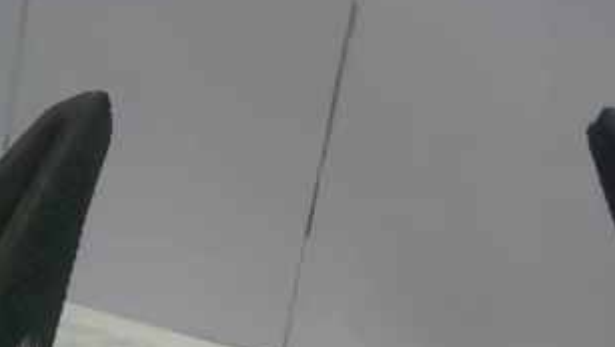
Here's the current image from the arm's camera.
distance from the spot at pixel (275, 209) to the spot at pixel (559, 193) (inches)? 12.5 in.
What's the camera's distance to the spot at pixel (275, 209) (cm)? 76.9 cm.
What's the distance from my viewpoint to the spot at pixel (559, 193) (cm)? 71.5 cm.
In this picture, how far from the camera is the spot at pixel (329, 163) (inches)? 29.5 in.
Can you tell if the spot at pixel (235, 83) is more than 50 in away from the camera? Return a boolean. False
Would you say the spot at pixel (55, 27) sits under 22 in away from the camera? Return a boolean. False
